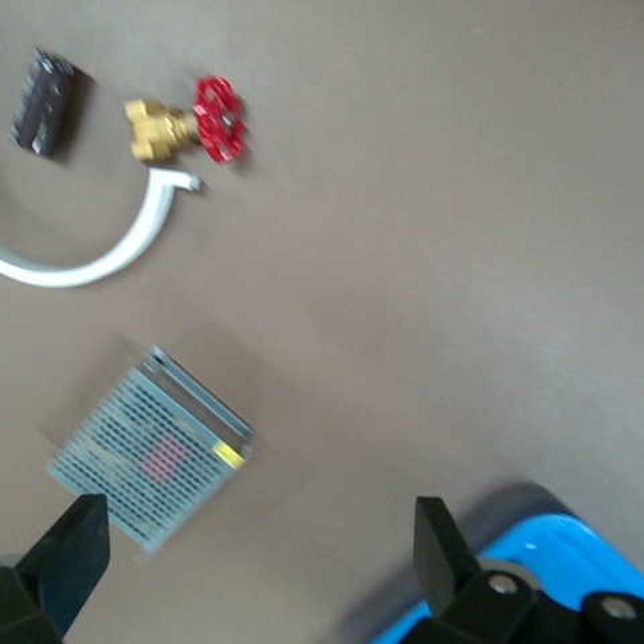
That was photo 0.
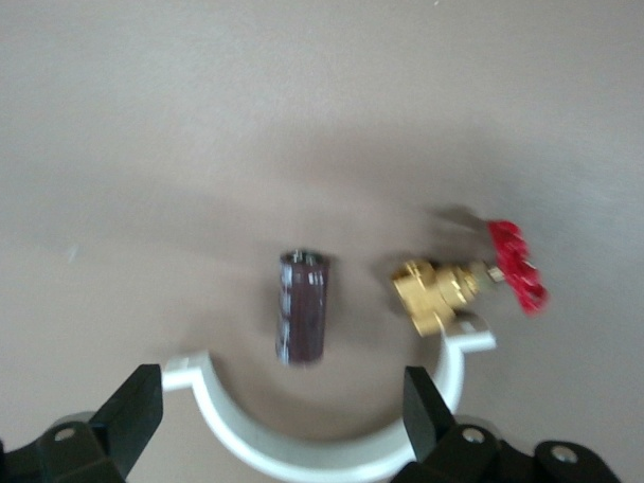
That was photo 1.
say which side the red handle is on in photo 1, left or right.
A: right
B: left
A: right
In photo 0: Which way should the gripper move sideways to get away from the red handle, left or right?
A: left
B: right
B: right
